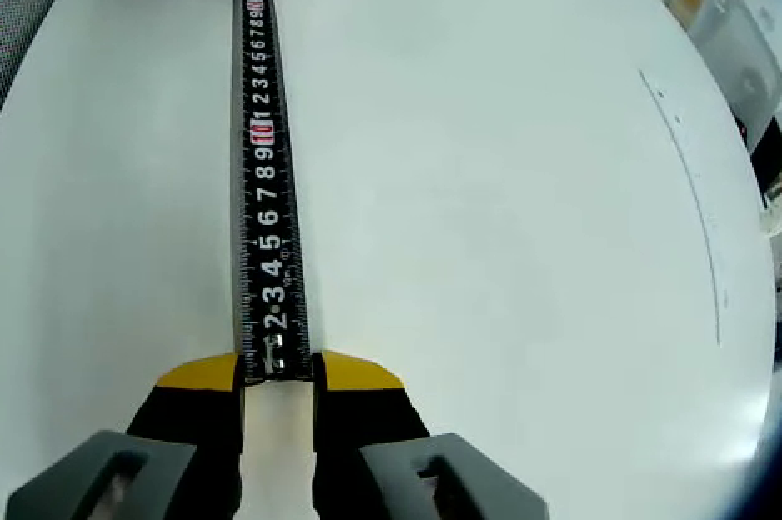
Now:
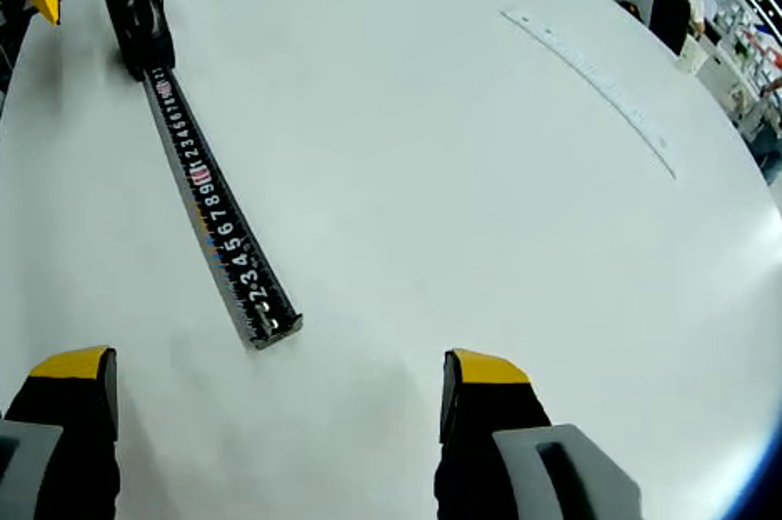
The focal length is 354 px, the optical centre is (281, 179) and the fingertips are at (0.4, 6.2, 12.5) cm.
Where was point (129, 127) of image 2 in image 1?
[203, 32]
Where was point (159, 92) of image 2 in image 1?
[248, 7]
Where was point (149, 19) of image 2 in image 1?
out of view
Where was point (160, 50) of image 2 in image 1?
out of view
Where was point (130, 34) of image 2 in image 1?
out of view
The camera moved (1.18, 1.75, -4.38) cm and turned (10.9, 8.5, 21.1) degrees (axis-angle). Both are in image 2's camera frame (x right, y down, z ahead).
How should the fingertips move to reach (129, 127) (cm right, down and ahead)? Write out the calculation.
Match in image 1: (203, 32)
Lens distortion: too large to triangulate
Estimated depth ≈ 24.5 cm
Right of the camera ≈ -11.4 cm
Down from the camera ≈ -3.9 cm
Offset = (right, down, depth) − fingertips = (-11.4, -3.9, 24.5) − (0.4, 6.2, 12.5) = (-11.8, -10.1, 12.0) cm
If I closed now, would that point be between the fingertips? no
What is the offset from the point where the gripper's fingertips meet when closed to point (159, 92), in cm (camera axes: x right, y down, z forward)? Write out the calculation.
Match in image 1: (248, 7)
Lens distortion: too large to triangulate
Estimated depth ≈ 25.5 cm
Right of the camera ≈ -9.4 cm
Down from the camera ≈ -6.7 cm
Offset = (right, down, depth) − fingertips = (-9.4, -6.7, 25.5) − (0.4, 6.2, 12.5) = (-9.8, -12.9, 13.0) cm
If I closed now, would that point be between the fingertips? no
